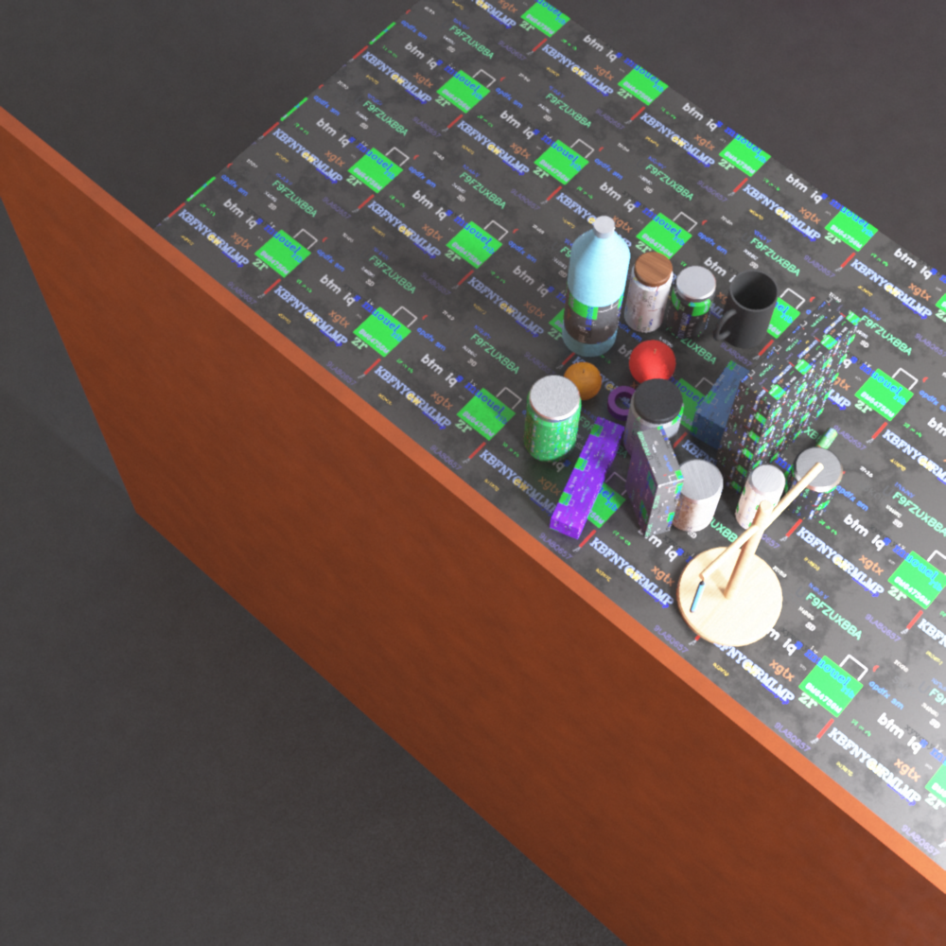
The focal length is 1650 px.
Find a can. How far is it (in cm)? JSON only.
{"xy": [818, 488], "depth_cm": 244.0}
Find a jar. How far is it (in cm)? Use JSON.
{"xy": [648, 291], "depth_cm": 256.1}
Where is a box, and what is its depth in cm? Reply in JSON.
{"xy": [784, 393], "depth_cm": 229.7}
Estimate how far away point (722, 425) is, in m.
2.524
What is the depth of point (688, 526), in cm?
250.6
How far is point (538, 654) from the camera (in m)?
2.144
